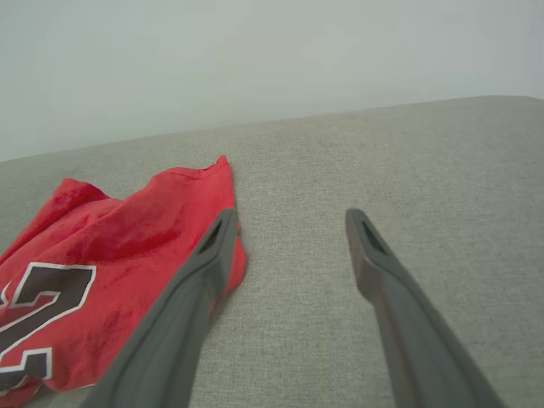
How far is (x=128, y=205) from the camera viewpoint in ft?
0.717

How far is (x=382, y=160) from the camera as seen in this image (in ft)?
0.954

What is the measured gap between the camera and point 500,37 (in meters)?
0.441

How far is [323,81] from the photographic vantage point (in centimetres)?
52.3

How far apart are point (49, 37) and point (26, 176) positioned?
0.918 feet

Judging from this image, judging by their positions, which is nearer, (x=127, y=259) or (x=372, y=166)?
(x=127, y=259)

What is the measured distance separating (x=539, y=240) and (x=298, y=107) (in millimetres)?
455

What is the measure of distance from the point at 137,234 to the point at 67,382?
0.327ft

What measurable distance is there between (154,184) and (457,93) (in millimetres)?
567

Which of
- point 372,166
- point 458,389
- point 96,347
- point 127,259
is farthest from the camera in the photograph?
point 372,166

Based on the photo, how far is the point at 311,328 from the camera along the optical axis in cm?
18.7

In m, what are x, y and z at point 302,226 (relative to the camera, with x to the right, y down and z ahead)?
(0.027, 0.020, 0.245)

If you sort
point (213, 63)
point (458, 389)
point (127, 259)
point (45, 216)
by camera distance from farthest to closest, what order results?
point (213, 63) → point (45, 216) → point (127, 259) → point (458, 389)

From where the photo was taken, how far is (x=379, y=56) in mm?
484

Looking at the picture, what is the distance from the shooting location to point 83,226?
0.694ft

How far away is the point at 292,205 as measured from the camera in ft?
0.867

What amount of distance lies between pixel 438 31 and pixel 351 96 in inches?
7.03

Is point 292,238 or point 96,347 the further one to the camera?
point 292,238

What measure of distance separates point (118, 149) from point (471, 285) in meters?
0.485

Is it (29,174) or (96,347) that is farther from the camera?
(29,174)

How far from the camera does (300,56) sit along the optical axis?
19.58 inches

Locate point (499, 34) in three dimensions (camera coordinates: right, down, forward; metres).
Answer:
(0.393, -0.293, 0.439)

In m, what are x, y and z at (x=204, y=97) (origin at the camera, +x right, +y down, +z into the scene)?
(-0.136, -0.216, 0.568)
